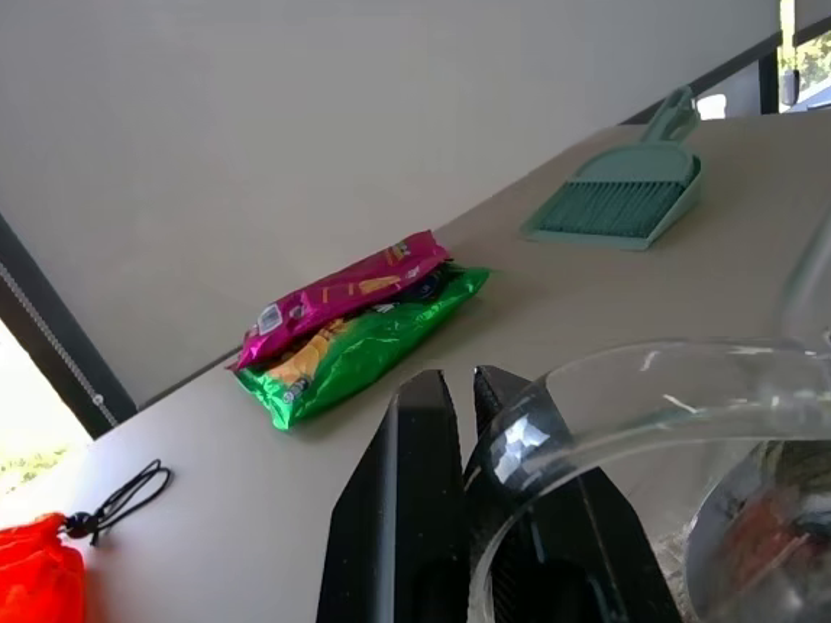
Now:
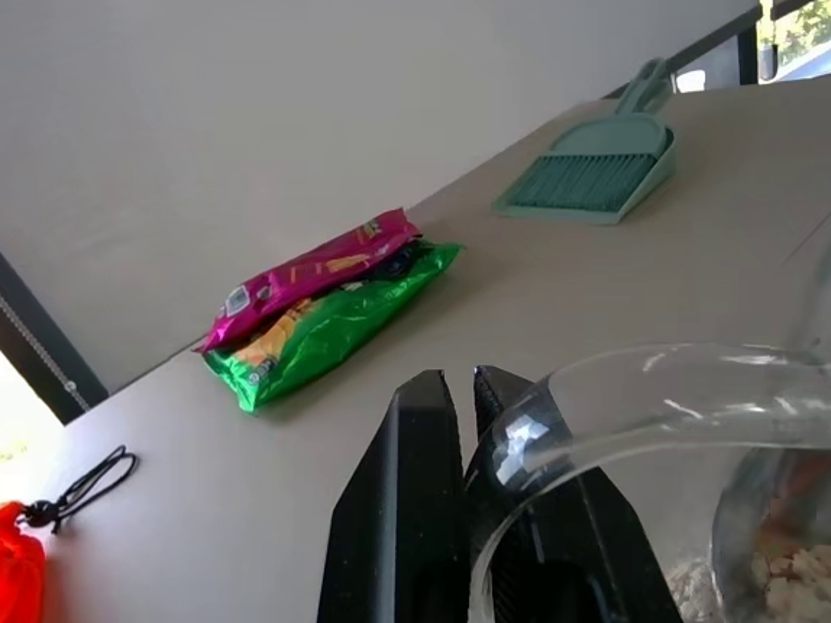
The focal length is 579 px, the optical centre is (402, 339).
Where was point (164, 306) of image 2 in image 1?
[192, 322]
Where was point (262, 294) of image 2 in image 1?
[295, 314]
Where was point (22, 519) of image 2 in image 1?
[62, 530]
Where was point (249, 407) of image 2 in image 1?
[283, 425]
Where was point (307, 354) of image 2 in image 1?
[340, 374]
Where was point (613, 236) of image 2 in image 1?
[641, 263]
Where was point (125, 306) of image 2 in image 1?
[155, 321]
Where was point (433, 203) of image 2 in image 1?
[459, 226]
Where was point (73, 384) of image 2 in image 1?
[100, 397]
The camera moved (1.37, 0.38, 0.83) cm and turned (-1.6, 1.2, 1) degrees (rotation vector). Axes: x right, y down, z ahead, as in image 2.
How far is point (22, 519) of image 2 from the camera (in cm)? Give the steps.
Same point in image 1: (62, 530)
Lens distortion: small
Corrected for the turn = (62, 530) rotated by (1.6, -1.2, -1) degrees = (52, 521)
Shift in x = 52 − 22 = 30 px
Pixels from centre = 52 − 402 = -350 px
Depth = (focal length × move right − pixels from centre × move ahead) / shift = (579 × 1.37 − (-350) × 0.83) / 30 = (793.23 − (-290.5)) / 30 = 1083.73 / 30 = 36.1 cm
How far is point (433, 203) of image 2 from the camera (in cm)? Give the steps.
Same point in image 1: (459, 226)
Lens distortion: small
Corrected for the turn = (459, 226) rotated by (1.6, -1.2, -1) degrees = (445, 208)
Shift in x = 445 − 433 = 12 px
Pixels from centre = 445 − 402 = 43 px
Depth = (focal length × move right − pixels from centre × move ahead) / shift = (579 × 1.37 − 43 × 0.83) / 12 = (793.23 − 35.69) / 12 = 757.54 / 12 = 63.1 cm
